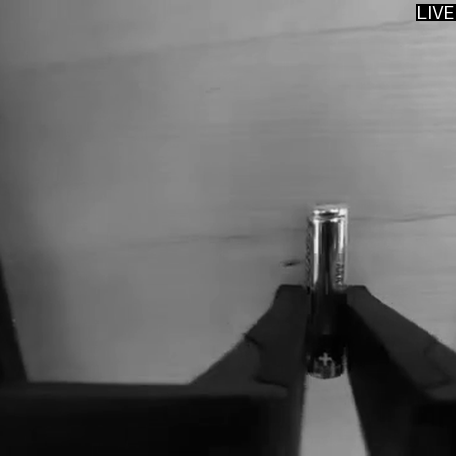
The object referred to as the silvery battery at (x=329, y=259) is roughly 1.6 inches long.
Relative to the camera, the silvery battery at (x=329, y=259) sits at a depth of 3.7 inches.
